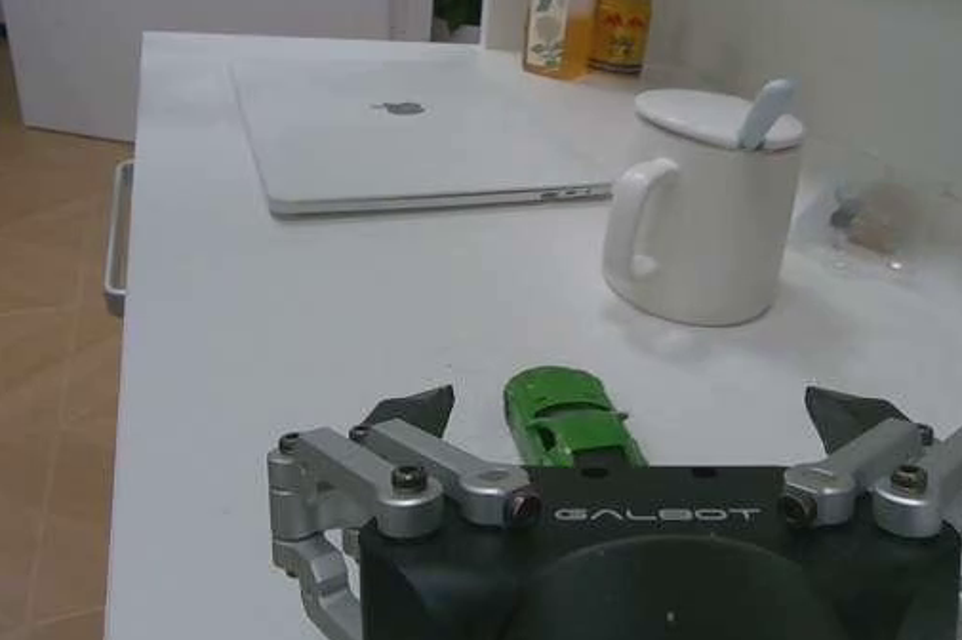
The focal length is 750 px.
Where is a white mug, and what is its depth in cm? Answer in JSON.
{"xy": [700, 220], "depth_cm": 33.3}
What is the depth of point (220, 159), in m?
0.450
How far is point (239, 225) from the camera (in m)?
0.379
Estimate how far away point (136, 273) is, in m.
0.328
